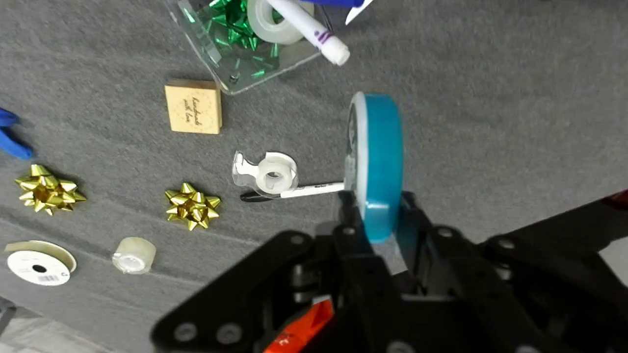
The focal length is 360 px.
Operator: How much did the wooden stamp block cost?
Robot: The photo doesn't show what the block cost, so I can't tell.
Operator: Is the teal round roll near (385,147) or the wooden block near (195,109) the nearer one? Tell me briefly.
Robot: Looks like the teal round roll.
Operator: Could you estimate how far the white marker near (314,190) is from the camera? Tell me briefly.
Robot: It's 464 mm away.
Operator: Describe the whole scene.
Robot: A black gripper is over a grey cloth surface, with a teal roll between its fingers. Around it are gold bows, several pale rolls, a small wooden block and a pen. At the top, a clear tray holds shiny green decorations and other craft supplies.
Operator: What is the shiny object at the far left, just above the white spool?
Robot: It is a gold gift bow.
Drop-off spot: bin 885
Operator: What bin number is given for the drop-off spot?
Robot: The drop-off spot is bin 885.
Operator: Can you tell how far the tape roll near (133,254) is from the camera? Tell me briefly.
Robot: Estimated at 513 mm.
